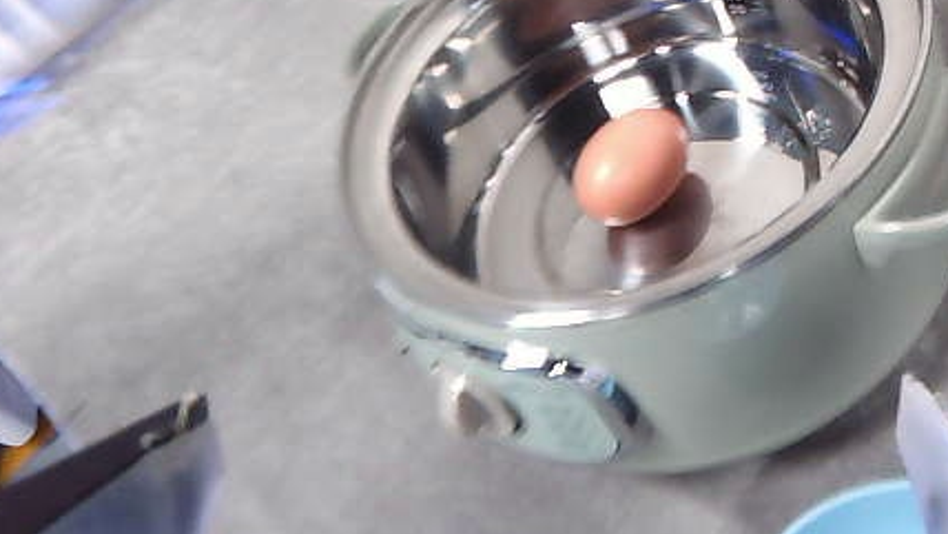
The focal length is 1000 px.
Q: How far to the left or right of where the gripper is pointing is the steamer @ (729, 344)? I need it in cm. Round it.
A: Right 5 centimetres.
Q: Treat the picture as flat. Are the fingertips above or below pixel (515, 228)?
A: Below.
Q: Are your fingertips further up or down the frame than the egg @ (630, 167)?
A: Down.
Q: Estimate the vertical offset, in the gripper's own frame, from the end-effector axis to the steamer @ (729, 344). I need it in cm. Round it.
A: Down 8 centimetres.
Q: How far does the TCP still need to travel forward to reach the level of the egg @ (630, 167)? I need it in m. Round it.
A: About 0.28 metres.
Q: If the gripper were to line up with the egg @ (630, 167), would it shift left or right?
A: Right.
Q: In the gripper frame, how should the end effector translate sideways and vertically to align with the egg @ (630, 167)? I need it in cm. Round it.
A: Right 3 centimetres, down 5 centimetres.
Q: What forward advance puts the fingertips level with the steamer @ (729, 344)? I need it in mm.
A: About 176 millimetres.
